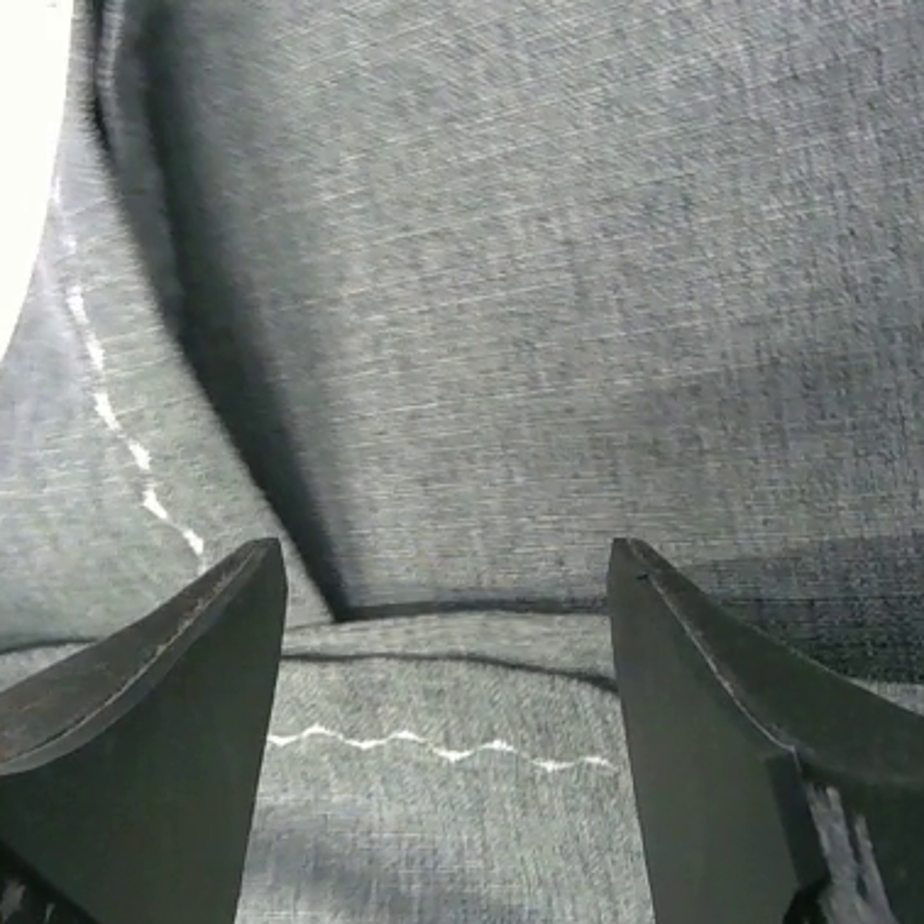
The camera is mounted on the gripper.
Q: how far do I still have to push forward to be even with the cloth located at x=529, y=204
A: About 7.0 centimeters.
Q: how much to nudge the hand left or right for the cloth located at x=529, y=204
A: 1.5 centimeters to the right.
